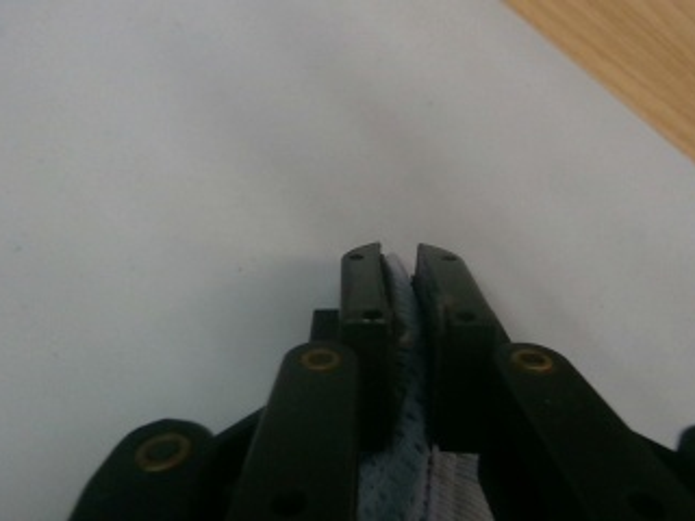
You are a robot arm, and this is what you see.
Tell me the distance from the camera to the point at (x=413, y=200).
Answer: The distance from the camera to the point at (x=413, y=200) is 12.5 centimetres.
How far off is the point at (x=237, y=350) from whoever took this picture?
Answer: The camera sees the point at (x=237, y=350) at a depth of 10.9 centimetres.
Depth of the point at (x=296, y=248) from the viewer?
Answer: The point at (x=296, y=248) is at a depth of 11.8 centimetres.
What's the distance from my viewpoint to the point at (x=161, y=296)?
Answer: The depth of the point at (x=161, y=296) is 11.1 centimetres.
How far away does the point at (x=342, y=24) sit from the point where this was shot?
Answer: The scene depth at the point at (x=342, y=24) is 13.9 centimetres.
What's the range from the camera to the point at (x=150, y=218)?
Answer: The point at (x=150, y=218) is at a depth of 11.7 centimetres.
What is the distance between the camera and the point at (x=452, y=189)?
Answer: Seen from the camera, the point at (x=452, y=189) lies at a depth of 12.7 centimetres.
